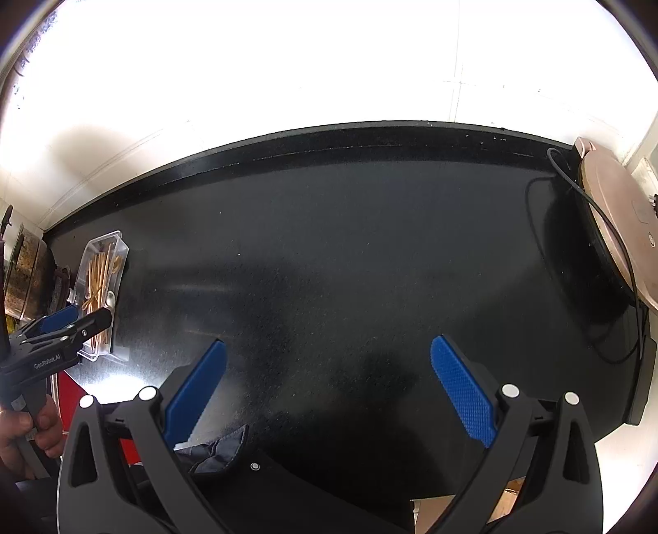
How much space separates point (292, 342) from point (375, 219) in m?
0.200

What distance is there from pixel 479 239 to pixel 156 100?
0.580m

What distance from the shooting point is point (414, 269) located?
0.306 meters

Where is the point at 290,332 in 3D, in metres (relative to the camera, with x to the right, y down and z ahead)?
(-0.044, 0.071, 0.304)

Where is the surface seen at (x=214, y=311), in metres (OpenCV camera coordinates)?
(-0.162, 0.053, 0.334)

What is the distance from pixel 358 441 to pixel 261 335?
0.177 metres

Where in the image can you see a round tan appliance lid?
(617, 230)

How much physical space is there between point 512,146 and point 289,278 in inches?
18.08

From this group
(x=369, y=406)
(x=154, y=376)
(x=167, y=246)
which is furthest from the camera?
(x=167, y=246)

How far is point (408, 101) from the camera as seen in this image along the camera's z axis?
1.026 feet

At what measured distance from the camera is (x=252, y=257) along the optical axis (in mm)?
357

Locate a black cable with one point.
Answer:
(584, 193)

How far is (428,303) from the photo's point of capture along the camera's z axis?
28.7 centimetres

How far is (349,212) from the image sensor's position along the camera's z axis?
356 mm

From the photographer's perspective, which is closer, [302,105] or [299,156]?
[302,105]

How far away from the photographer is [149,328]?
346 mm

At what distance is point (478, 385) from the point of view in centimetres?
7.2

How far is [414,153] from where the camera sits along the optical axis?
14.90 inches

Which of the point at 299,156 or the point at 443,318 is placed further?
the point at 299,156
